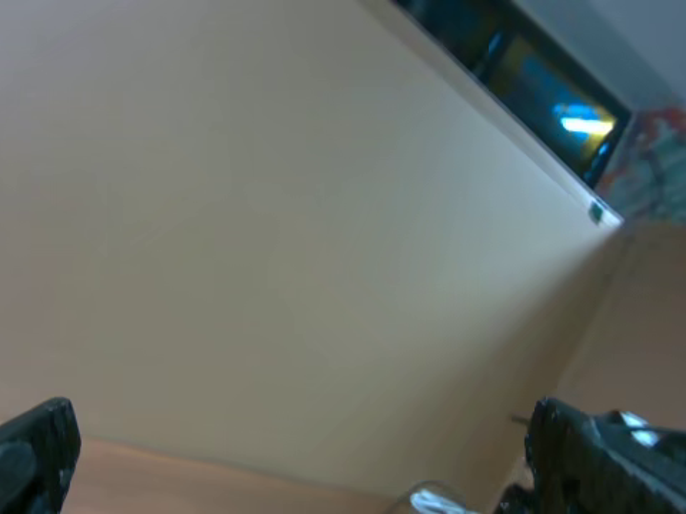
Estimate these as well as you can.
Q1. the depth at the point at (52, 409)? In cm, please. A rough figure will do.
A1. The point at (52, 409) lies at roughly 8 centimeters from the camera.

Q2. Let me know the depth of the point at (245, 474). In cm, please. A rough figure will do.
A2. Seen from the camera, the point at (245, 474) lies at a depth of 74 centimeters.

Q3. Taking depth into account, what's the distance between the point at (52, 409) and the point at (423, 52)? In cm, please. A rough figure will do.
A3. In the real scene, the point at (52, 409) and the point at (423, 52) are separated by 75 centimeters, point to point.

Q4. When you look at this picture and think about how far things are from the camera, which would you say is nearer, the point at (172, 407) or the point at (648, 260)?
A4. When the point at (172, 407) and the point at (648, 260) are compared by distance to the camera, the closer is the point at (172, 407).

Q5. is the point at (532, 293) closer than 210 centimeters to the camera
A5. Yep

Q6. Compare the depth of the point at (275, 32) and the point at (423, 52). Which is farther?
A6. Of the two, the point at (275, 32) and the point at (423, 52), the farther is the point at (423, 52).

